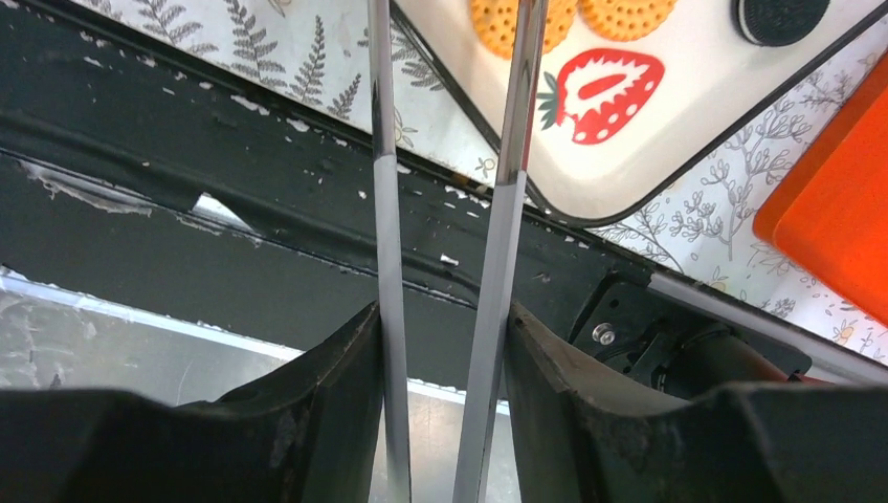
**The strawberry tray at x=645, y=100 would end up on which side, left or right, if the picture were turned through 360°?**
right

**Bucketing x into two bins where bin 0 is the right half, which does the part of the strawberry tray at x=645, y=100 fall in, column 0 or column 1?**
column 0

